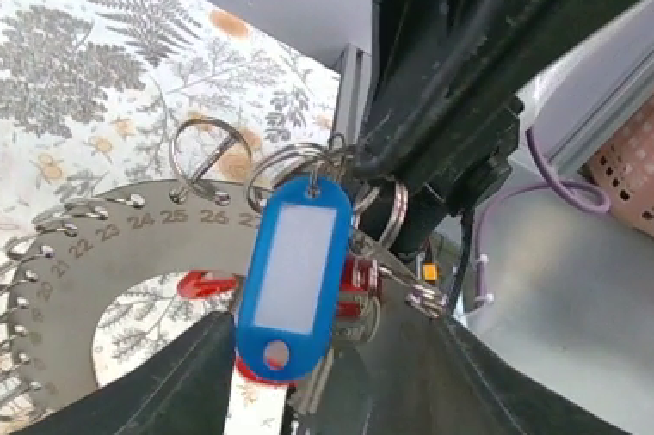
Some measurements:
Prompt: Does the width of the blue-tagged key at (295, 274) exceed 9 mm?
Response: yes

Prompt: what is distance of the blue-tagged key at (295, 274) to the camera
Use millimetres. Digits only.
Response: 152

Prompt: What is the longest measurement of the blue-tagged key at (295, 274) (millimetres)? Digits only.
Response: 47

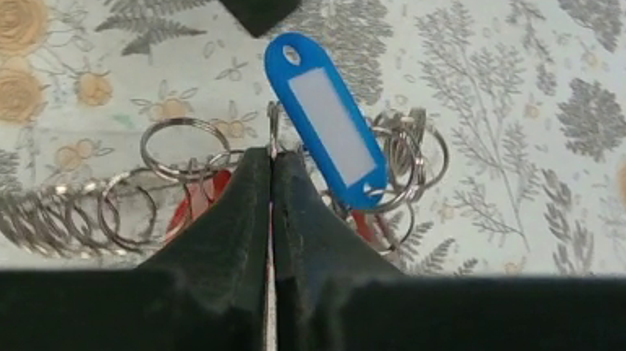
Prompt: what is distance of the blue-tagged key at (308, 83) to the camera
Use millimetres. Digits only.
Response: 160

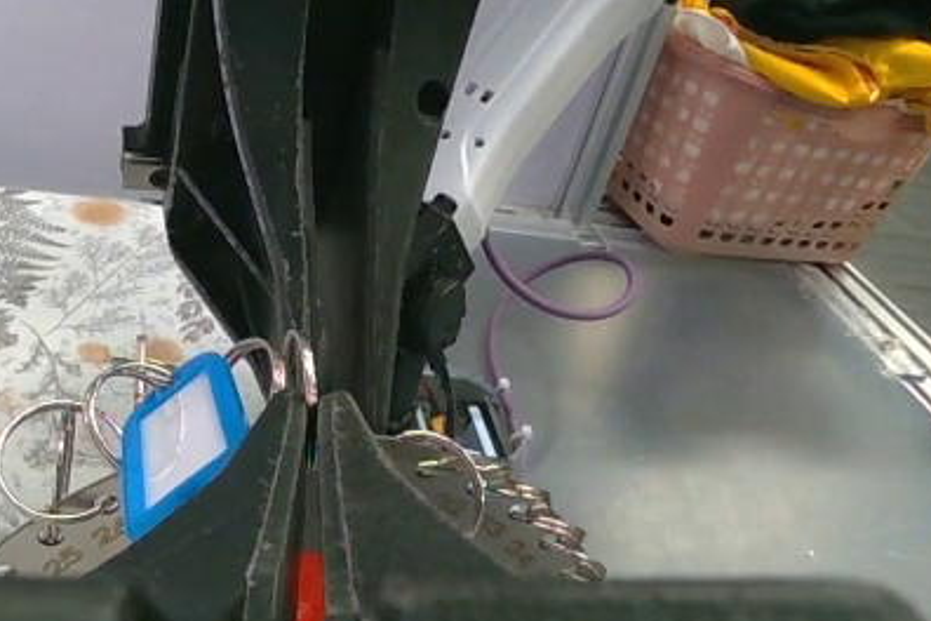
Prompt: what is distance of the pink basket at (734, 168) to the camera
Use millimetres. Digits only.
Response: 777

